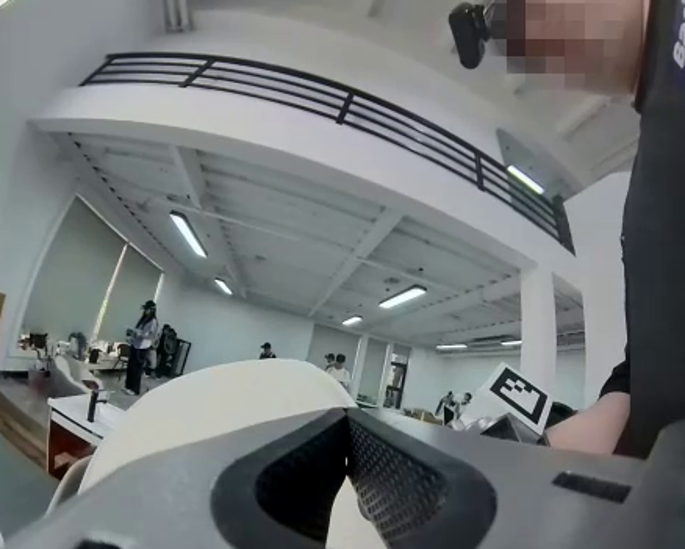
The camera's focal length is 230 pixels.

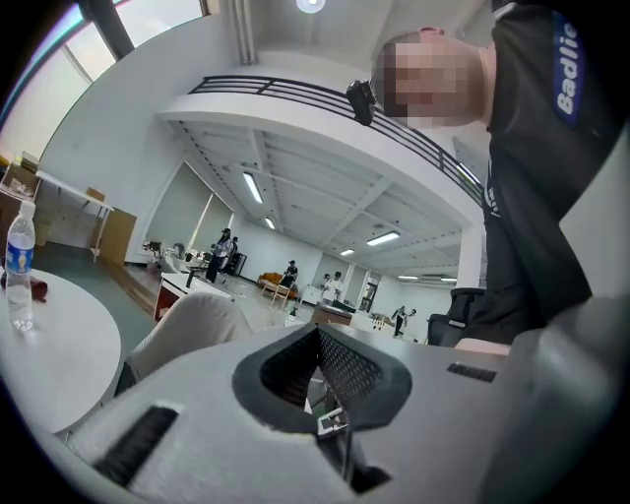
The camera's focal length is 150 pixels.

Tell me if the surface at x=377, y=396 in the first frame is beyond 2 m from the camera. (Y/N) Y
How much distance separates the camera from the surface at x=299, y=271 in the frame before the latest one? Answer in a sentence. From where the picture was taken, the surface at x=299, y=271 in the frame before the latest one is about 4.2 m away.
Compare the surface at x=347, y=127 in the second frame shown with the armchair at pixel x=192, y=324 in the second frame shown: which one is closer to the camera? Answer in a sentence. When the surface at x=347, y=127 in the second frame shown and the armchair at pixel x=192, y=324 in the second frame shown are compared by distance to the camera, the closer is the armchair at pixel x=192, y=324 in the second frame shown.
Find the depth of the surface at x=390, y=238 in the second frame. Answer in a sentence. The depth of the surface at x=390, y=238 in the second frame is 3.0 m.
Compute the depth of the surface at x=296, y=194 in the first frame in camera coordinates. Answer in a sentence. Looking through the camera, the surface at x=296, y=194 in the first frame is about 2.3 m away.
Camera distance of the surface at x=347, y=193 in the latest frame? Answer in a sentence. Along the camera's viewing axis, the surface at x=347, y=193 in the latest frame is 2.6 m out.
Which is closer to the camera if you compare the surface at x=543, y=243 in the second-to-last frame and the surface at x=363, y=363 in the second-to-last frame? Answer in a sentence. Between the surface at x=543, y=243 in the second-to-last frame and the surface at x=363, y=363 in the second-to-last frame, the one more in the foreground is the surface at x=543, y=243 in the second-to-last frame.
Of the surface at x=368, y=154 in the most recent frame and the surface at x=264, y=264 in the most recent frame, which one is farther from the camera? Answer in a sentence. Ranking the surface at x=264, y=264 in the most recent frame and the surface at x=368, y=154 in the most recent frame by depth, the farther comes out as the surface at x=264, y=264 in the most recent frame.
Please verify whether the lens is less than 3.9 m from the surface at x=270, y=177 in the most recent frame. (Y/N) Y
